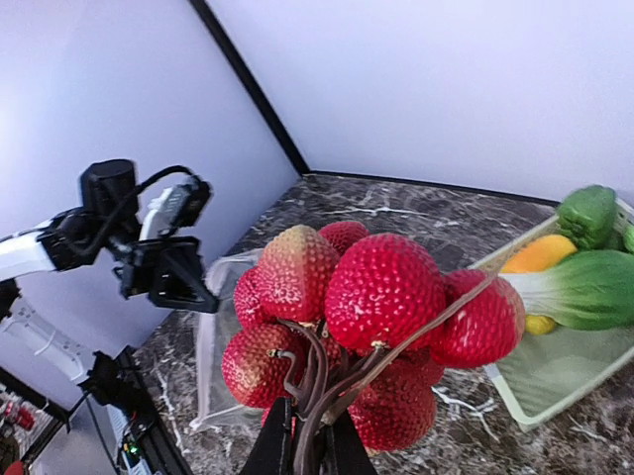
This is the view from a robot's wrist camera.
Operator: How far away from the viewer does the spot at (x=17, y=207) sit? I need it in inches.
Robot: Roughly 22.3 inches from the viewpoint.
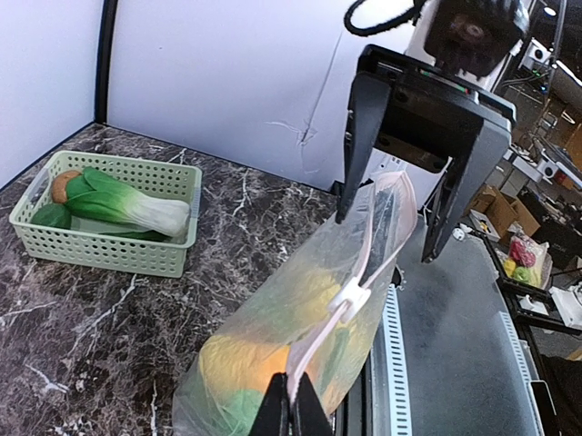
Operator: How far away from the viewer does the spot at (x=427, y=314) sit? I need it in inches.
Robot: Roughly 21.9 inches from the viewpoint.
